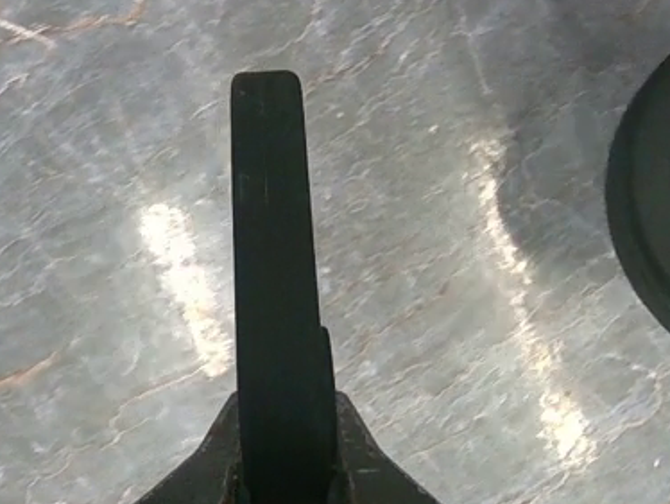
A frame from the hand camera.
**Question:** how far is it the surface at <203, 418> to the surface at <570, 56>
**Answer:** About 0.191 metres.

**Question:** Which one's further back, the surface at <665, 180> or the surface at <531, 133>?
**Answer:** The surface at <531, 133>.

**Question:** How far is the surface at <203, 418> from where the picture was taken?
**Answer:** About 0.273 metres.

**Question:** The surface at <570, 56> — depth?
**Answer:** About 0.259 metres.

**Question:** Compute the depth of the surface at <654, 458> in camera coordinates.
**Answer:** About 0.283 metres.

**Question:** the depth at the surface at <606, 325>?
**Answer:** About 0.273 metres.

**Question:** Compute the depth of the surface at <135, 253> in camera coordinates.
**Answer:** About 0.263 metres.

